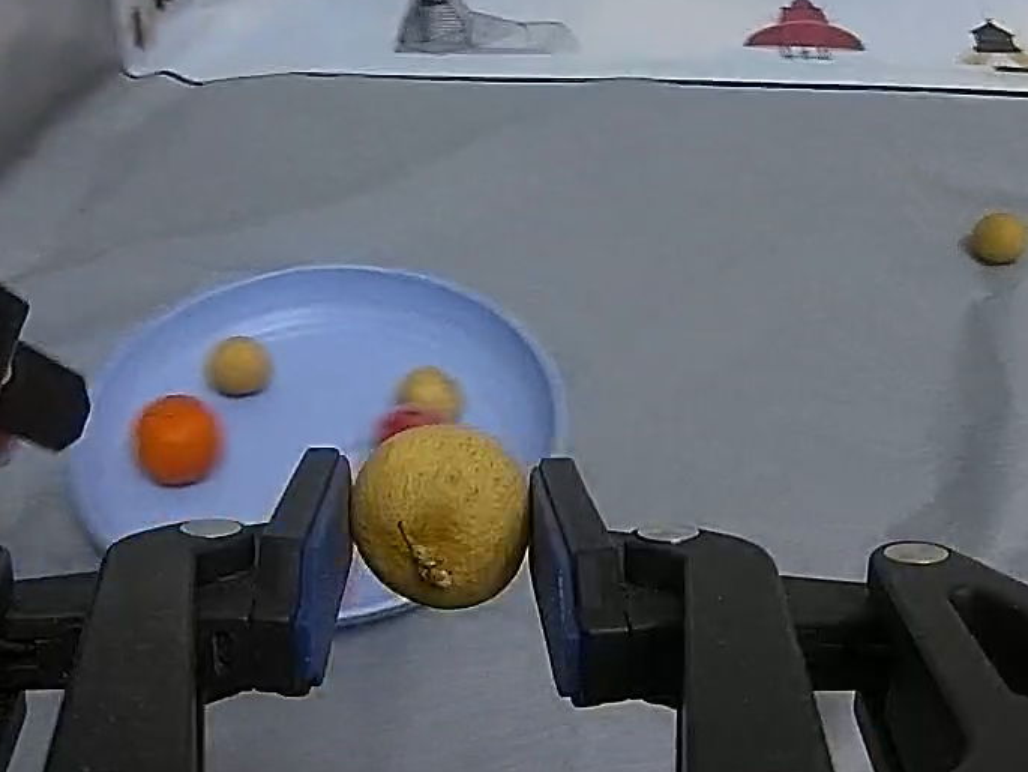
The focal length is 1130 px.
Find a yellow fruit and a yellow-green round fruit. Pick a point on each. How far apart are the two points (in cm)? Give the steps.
Yellow fruit: pixel (441, 496), depth ≈ 12.4 cm
Yellow-green round fruit: pixel (233, 367), depth ≈ 47.8 cm
Offset in the image plane ≈ 9.6 cm
Depth offset = 47.8 − 12.4 = 35.4 cm
Distance = √(offset in the image plane² + depth offset²) = √(9.6² + 35.4²) = 36.7 cm
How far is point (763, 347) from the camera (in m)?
0.488
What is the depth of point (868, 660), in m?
0.088
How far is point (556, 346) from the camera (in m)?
0.501
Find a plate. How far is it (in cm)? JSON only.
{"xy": [342, 334], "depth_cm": 50.8}
